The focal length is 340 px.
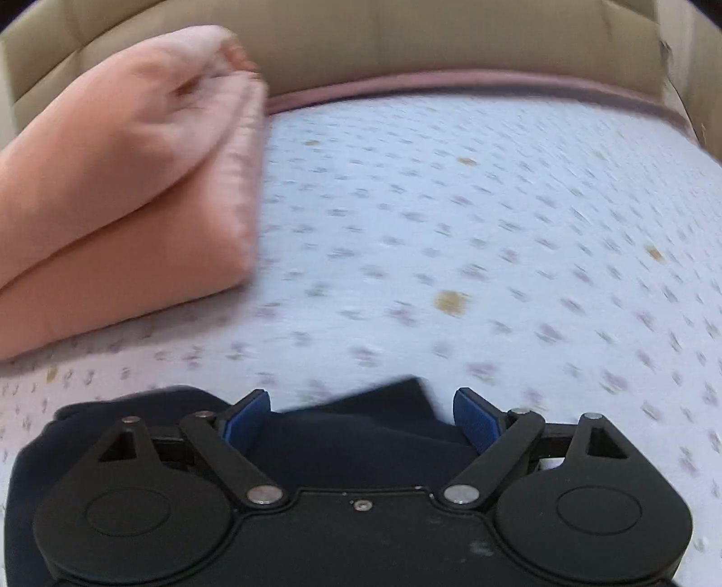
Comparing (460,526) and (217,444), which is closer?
(460,526)

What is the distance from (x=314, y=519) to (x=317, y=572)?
1.2 cm

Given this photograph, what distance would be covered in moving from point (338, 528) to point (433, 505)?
18 millimetres

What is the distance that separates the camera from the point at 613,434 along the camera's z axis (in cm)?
6.7

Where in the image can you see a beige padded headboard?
[406, 40]

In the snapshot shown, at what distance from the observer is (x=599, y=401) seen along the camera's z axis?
6.45 inches

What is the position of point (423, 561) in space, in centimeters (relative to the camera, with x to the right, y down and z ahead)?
(0.8, 3.6, 3.8)

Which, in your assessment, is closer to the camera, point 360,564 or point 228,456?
point 360,564

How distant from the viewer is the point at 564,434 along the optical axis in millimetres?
77

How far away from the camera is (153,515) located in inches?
1.60

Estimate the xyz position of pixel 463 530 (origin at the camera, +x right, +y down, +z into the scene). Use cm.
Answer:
(1.5, 3.5, 4.4)

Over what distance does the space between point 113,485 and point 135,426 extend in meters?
0.028

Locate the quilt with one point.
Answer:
(496, 235)

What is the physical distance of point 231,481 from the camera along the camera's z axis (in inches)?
2.23

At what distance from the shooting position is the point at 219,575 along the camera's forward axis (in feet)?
0.107

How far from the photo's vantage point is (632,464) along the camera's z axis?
5.0 cm

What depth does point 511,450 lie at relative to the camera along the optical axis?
0.068 meters

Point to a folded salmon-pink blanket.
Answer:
(118, 190)

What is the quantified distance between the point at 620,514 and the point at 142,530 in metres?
0.085
